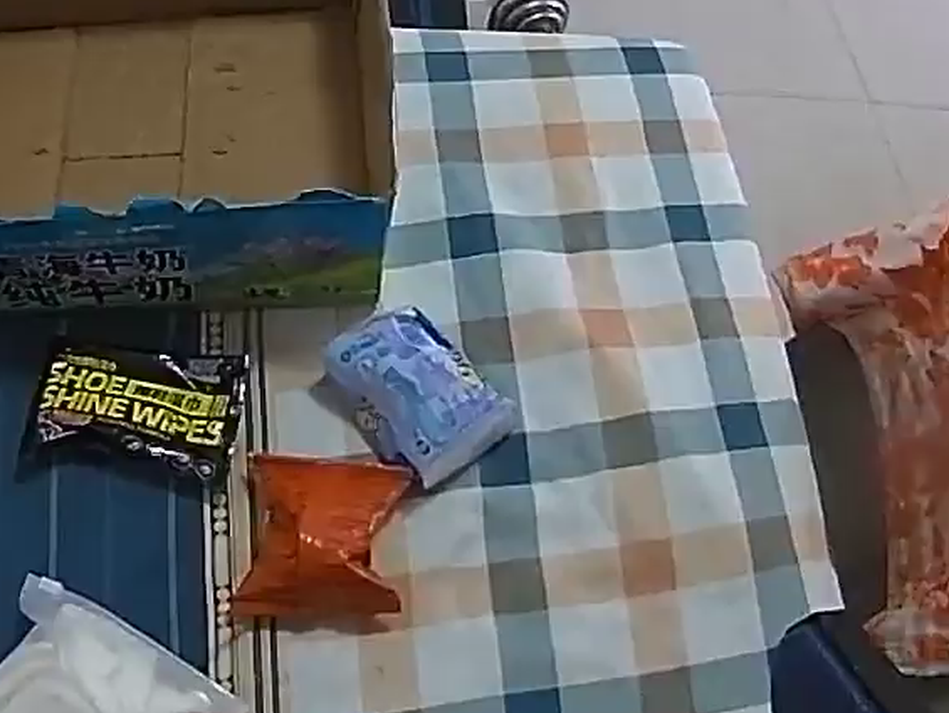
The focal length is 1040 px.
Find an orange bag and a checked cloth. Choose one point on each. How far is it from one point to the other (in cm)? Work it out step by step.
Orange bag: pixel (321, 535), depth ≈ 50.2 cm
Checked cloth: pixel (568, 522), depth ≈ 54.5 cm
Gap in the image plane ≈ 13.3 cm
Depth gap = 54.5 - 50.2 = 4.3 cm
Distance = √(gap in the image plane² + depth gap²) = √(13.3² + 4.3²) = 14.0 cm
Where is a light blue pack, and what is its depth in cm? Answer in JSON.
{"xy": [414, 394], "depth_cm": 54.1}
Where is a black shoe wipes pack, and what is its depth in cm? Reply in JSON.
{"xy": [131, 411], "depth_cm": 55.4}
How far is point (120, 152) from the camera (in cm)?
65.4
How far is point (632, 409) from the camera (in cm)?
57.6
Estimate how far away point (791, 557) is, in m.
0.529
